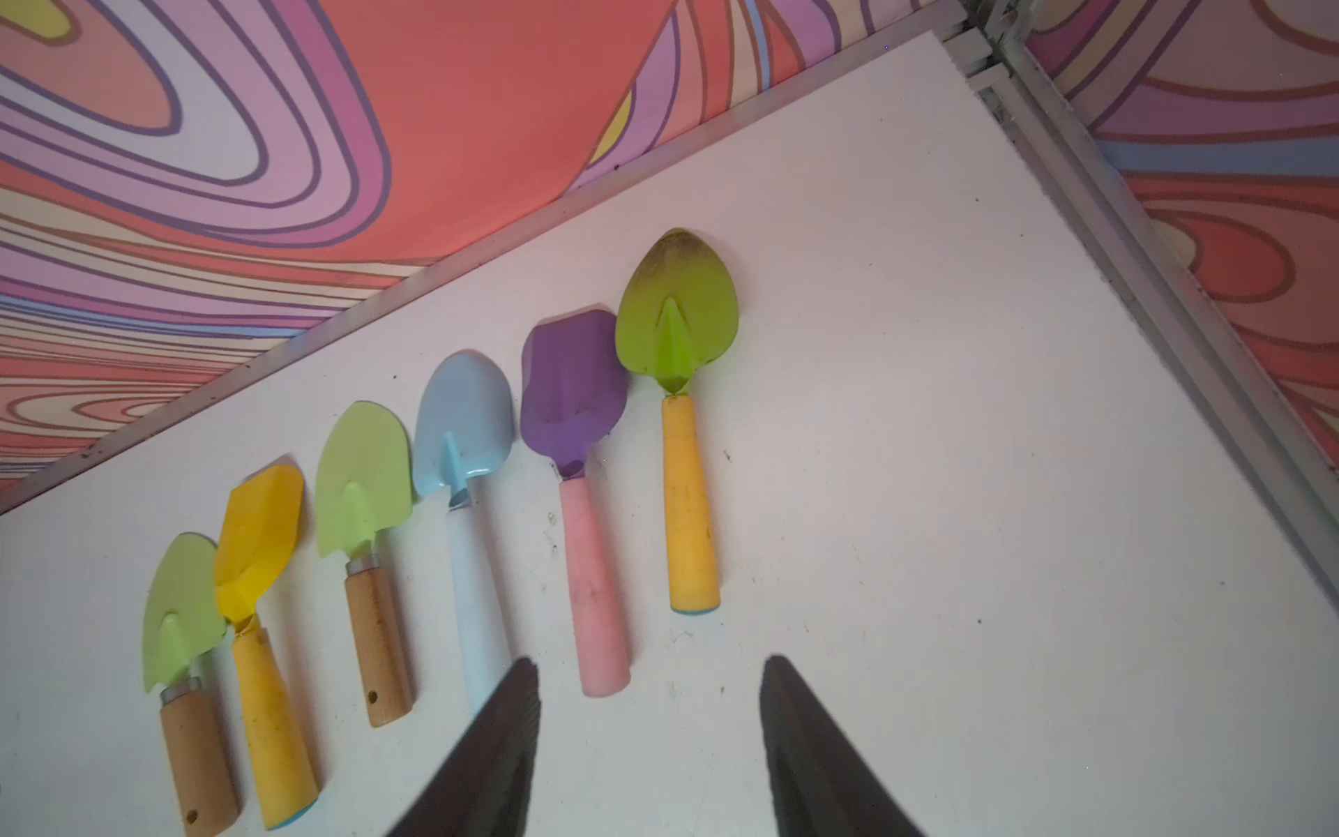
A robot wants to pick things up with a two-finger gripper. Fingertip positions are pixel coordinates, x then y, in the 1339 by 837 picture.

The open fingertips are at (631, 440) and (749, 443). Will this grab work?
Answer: Yes

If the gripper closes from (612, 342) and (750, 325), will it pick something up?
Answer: Yes

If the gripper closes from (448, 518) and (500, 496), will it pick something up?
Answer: Yes

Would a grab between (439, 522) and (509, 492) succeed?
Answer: Yes

